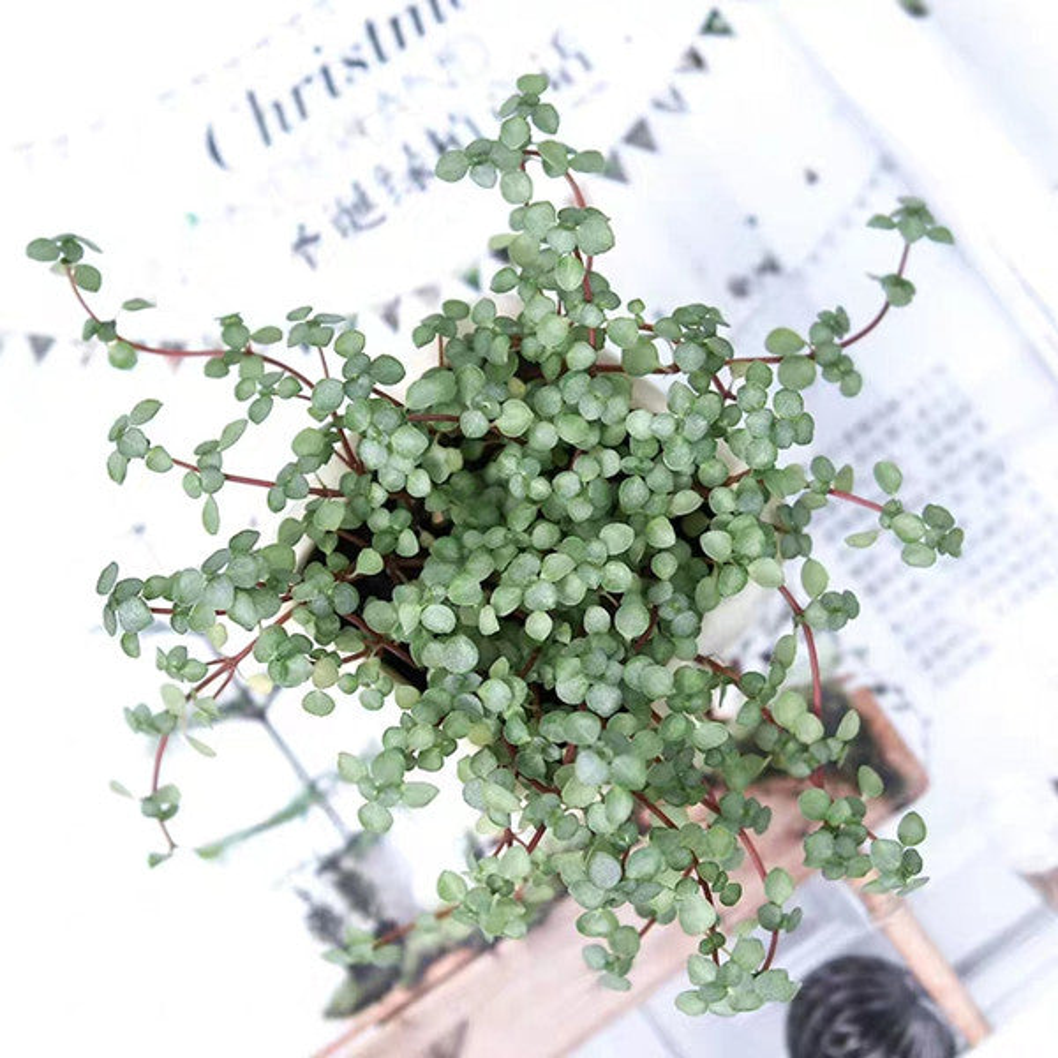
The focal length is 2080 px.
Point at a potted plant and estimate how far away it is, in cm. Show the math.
Position in the image: (536, 582)
Edges: (78, 237), (875, 886)
Apparent size = √((875 − 78)² + (886 − 237)²) = 1028 px
Physical size ≈ 20.3 cm
Distance = focal length × physical size / apparent size = 2080 × 20.3 / 1028 = 41.1 cm
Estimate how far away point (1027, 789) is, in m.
0.518
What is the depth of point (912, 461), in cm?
52.2
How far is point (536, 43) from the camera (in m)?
0.518
